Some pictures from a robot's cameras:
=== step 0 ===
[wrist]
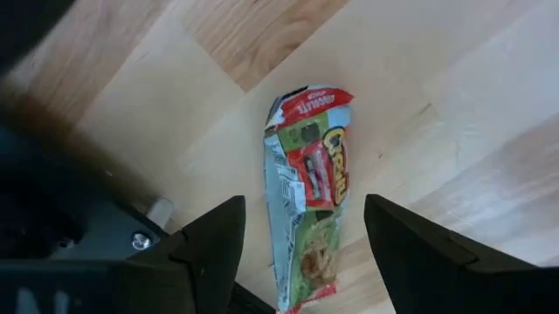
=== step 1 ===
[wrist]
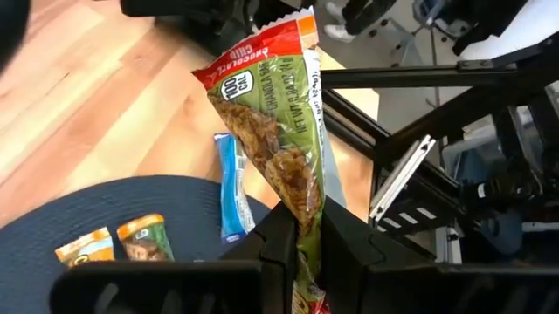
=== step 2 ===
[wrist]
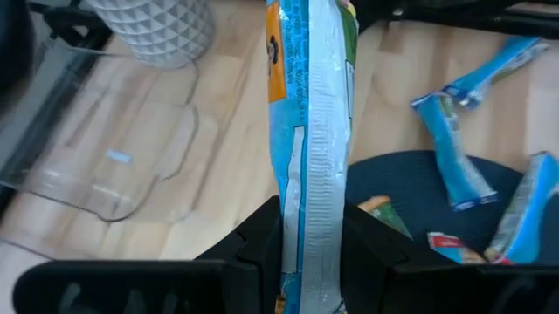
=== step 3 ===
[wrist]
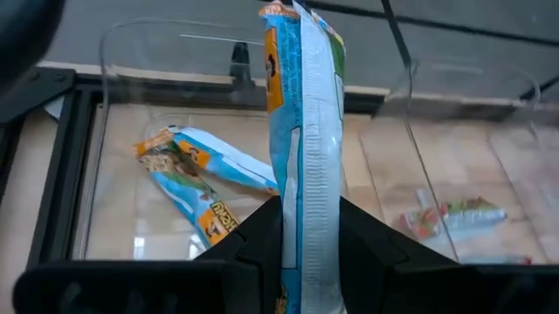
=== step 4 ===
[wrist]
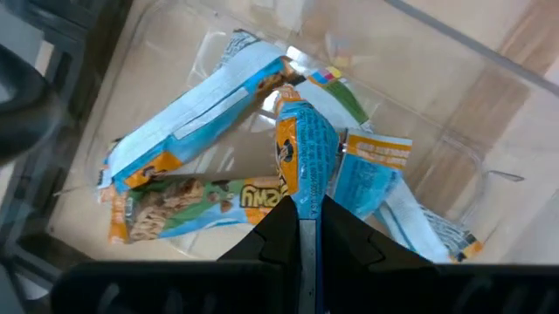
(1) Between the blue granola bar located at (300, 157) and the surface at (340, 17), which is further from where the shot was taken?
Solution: The surface at (340, 17).
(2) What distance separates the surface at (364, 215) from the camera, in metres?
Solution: 0.134 m.
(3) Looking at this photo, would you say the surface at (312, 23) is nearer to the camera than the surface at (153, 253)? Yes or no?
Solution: Yes.
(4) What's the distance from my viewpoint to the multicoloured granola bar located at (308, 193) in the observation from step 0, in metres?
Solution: 0.118 m.
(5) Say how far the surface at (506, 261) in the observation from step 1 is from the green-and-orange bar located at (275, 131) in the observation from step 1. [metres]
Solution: 2.022 m.
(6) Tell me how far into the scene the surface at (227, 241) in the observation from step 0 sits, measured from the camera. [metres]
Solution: 0.082 m.
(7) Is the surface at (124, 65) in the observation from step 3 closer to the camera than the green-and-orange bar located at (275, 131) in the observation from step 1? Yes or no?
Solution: No.
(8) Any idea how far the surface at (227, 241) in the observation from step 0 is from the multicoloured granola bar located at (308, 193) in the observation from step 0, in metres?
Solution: 0.046 m.
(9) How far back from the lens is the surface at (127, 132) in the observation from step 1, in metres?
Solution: 0.306 m.
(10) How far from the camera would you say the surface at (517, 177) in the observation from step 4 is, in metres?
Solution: 0.159 m.
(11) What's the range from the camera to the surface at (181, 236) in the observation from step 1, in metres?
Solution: 0.287 m.
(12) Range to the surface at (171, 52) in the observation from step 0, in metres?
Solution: 0.114 m.
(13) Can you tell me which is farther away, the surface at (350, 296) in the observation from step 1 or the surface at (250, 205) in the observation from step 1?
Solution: The surface at (250, 205) in the observation from step 1.
